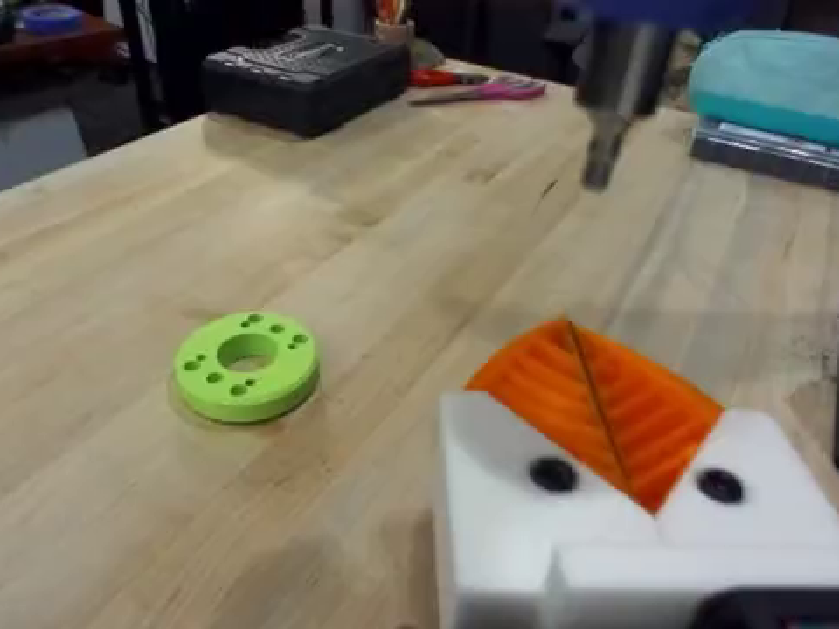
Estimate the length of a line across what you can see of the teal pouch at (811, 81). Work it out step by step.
Physical size ≈ 11.0 cm
Endpoints: (801, 137), (820, 35)
Size in pixels = √((820 - 801)² + (137 - 35)²) = 104 px
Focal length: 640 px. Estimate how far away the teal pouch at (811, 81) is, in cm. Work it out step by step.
Depth = focal length × physical size / size in pixels = 640 × 11.0 / 104 = 67.7 cm
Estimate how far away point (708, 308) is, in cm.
50.6
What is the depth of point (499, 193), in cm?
64.8
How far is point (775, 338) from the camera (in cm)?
47.9
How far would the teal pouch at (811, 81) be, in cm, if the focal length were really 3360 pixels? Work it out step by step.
Depth = focal length × physical size / size in pixels = 3360 × 11.0 / 104 = 355.4 cm
